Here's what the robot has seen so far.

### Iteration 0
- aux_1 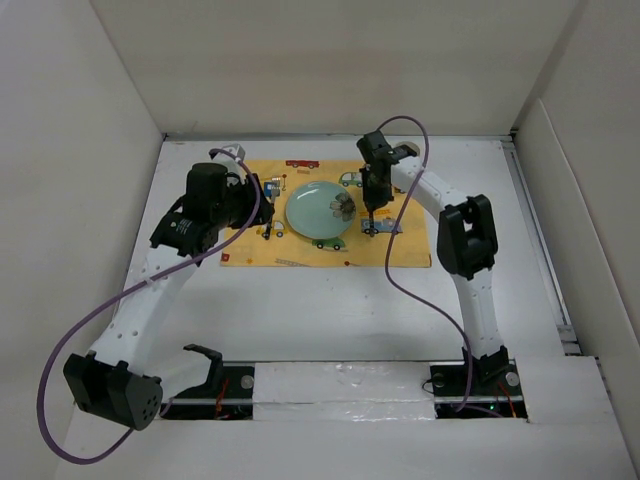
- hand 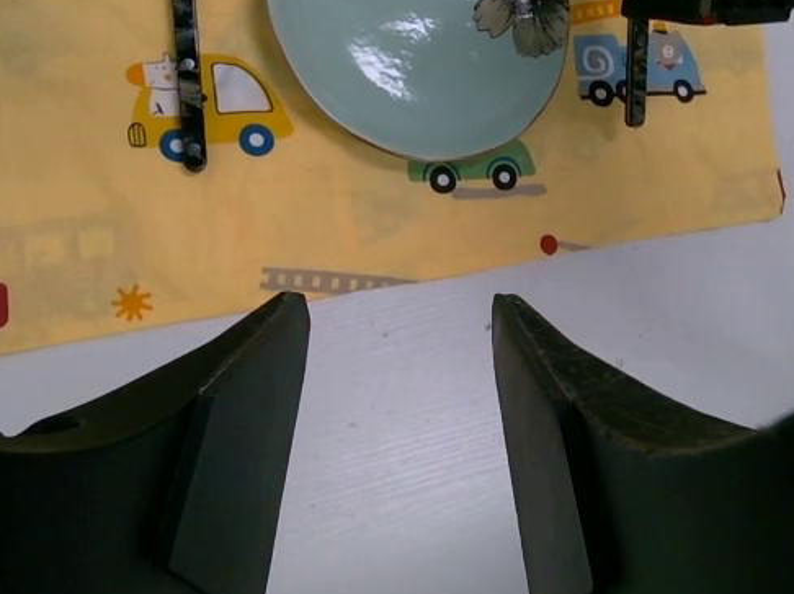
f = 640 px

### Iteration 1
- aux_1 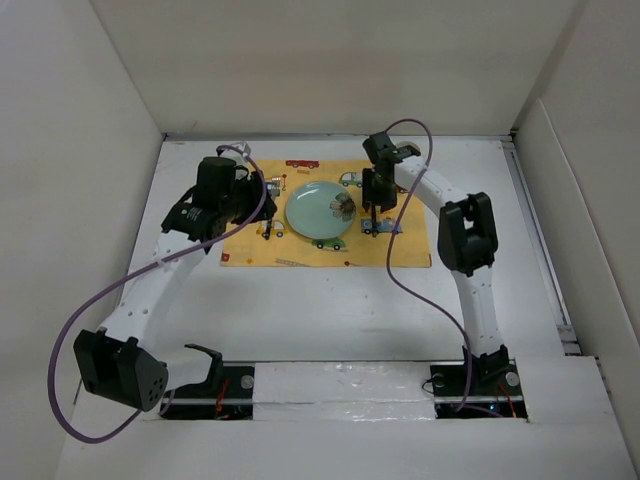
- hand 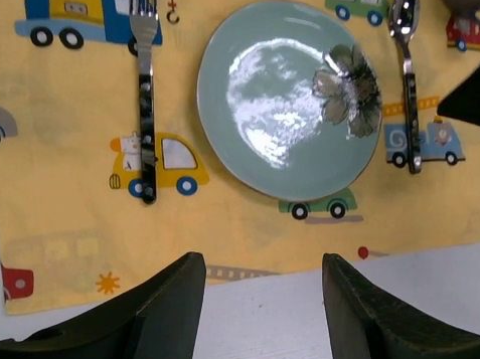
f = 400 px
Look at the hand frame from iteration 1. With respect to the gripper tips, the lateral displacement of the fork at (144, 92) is 11.1 cm to the left.
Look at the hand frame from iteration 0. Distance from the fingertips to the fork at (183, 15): 26.7 cm.
